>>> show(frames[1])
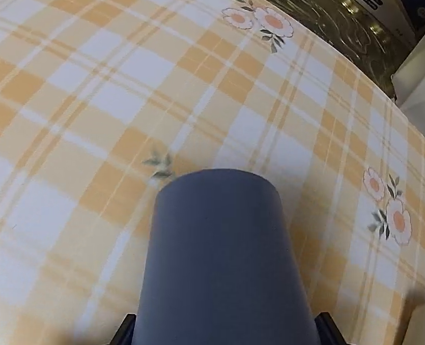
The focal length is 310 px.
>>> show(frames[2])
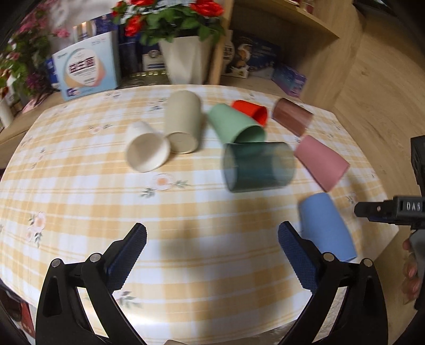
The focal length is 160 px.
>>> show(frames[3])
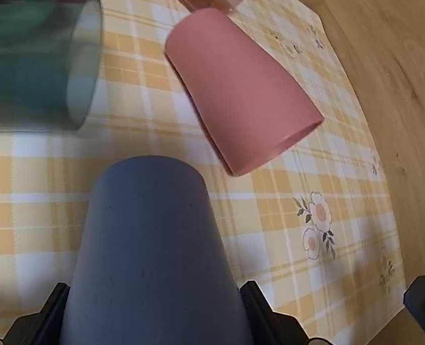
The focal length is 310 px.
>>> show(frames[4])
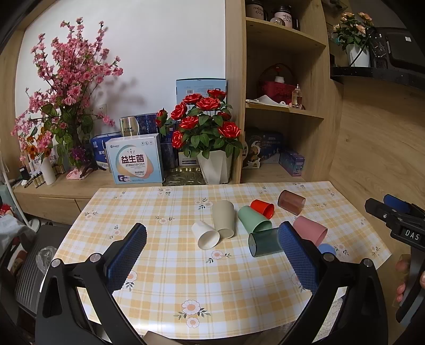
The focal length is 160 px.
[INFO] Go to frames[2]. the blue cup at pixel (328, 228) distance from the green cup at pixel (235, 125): 20 cm
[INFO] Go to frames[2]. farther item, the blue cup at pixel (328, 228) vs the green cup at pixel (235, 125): The green cup
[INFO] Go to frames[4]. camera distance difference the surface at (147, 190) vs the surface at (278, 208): 10 cm
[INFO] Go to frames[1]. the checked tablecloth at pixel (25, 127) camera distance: 14 cm
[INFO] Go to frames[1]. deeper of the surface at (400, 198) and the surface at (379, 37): The surface at (379, 37)
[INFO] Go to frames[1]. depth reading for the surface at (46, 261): 12 cm
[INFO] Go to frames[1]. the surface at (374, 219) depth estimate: 21 cm
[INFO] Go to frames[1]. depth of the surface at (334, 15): 37 cm
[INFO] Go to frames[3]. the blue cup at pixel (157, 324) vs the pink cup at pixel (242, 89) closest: The blue cup
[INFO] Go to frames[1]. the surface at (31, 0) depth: 17 cm
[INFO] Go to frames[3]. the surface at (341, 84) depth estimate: 48 cm
